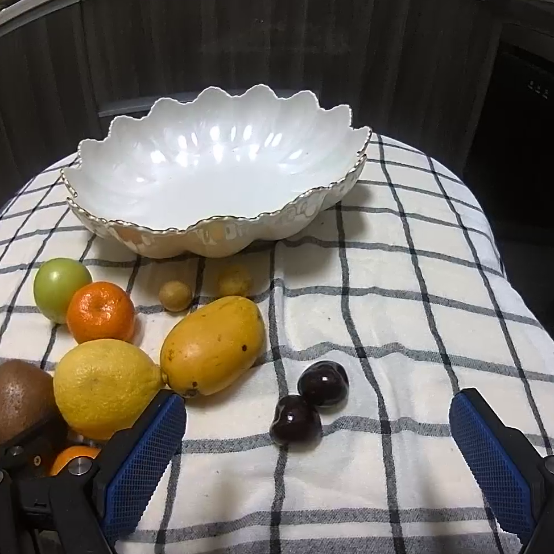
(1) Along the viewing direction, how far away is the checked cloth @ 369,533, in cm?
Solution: 14.7 centimetres
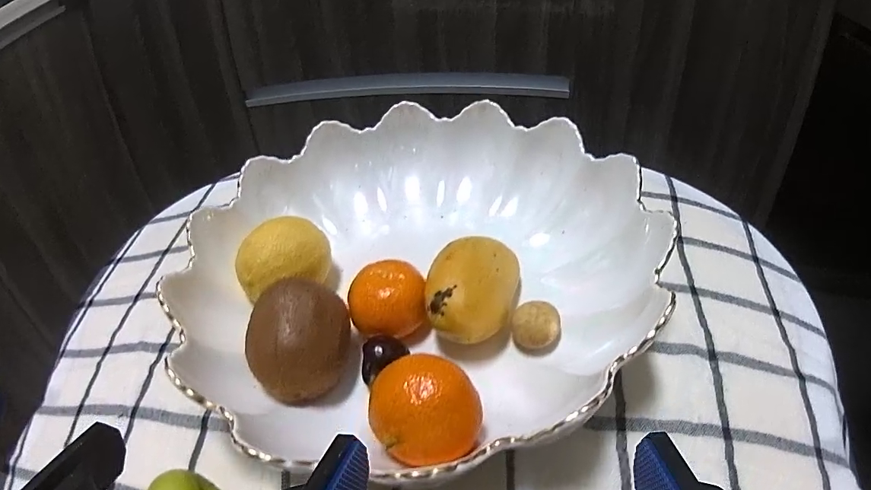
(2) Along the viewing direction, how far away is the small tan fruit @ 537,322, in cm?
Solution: 24.5 centimetres
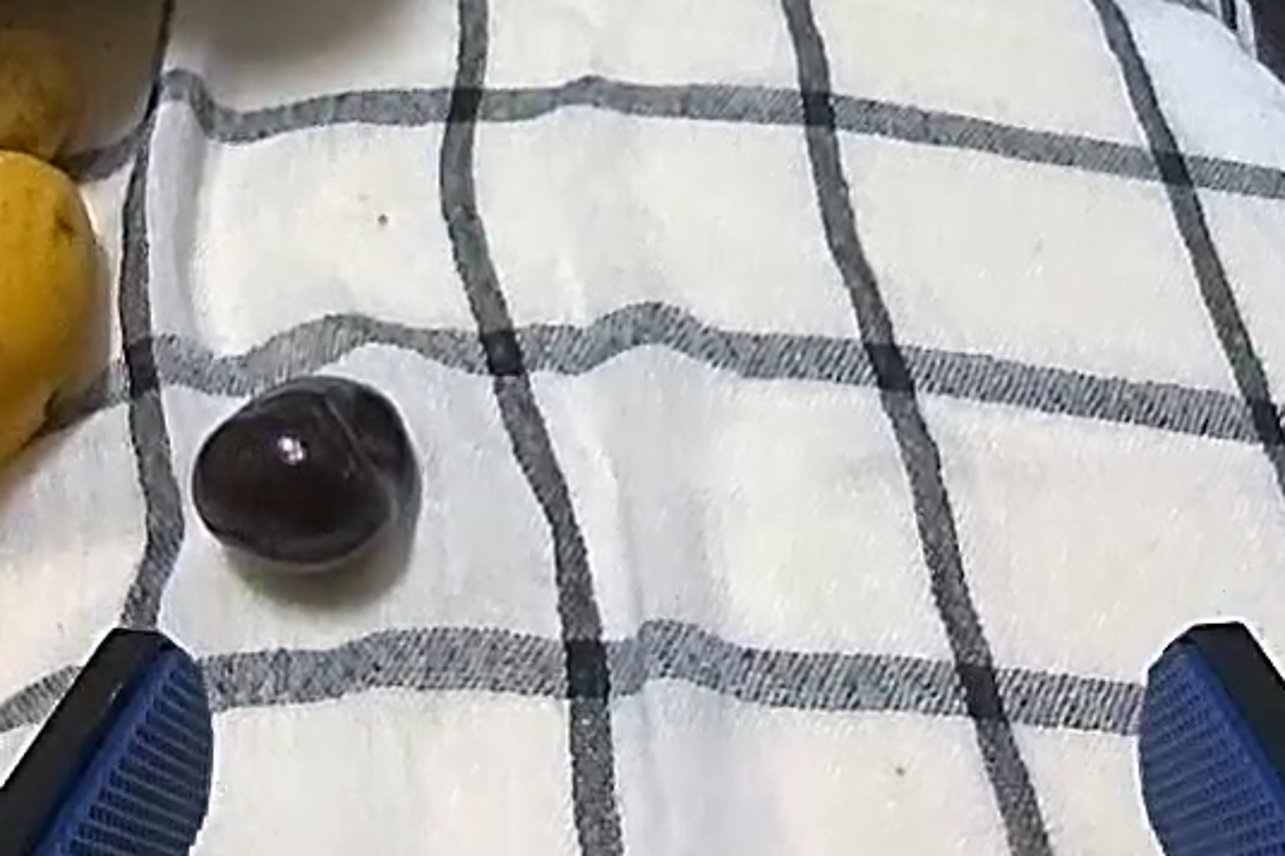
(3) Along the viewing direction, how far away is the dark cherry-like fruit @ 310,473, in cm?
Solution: 18.3 centimetres
